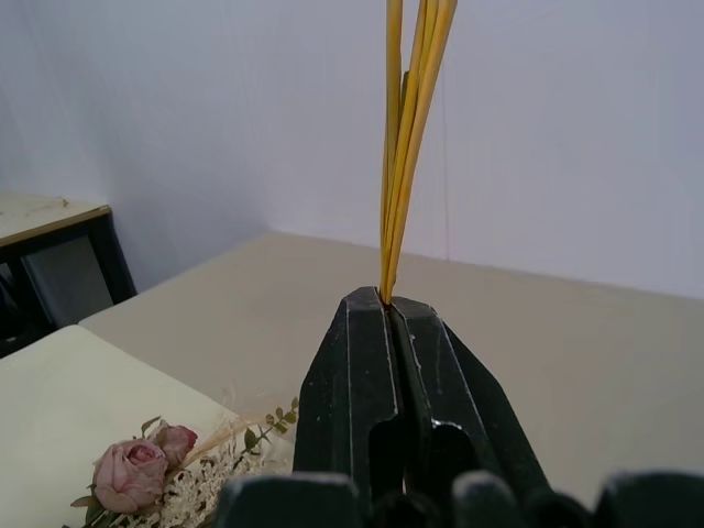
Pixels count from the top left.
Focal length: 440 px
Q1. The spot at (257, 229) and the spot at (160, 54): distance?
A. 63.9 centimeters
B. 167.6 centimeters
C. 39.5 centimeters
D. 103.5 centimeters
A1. C. 39.5 centimeters

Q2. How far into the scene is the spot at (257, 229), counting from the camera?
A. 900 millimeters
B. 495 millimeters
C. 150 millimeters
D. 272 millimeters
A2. A. 900 millimeters

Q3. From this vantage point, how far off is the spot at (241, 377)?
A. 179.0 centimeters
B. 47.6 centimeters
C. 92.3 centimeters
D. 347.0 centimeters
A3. B. 47.6 centimeters

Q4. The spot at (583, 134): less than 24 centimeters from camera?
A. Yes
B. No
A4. B. No

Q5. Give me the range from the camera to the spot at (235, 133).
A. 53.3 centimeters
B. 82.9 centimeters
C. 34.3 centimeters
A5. B. 82.9 centimeters

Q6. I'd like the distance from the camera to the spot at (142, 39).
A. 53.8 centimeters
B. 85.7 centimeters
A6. B. 85.7 centimeters

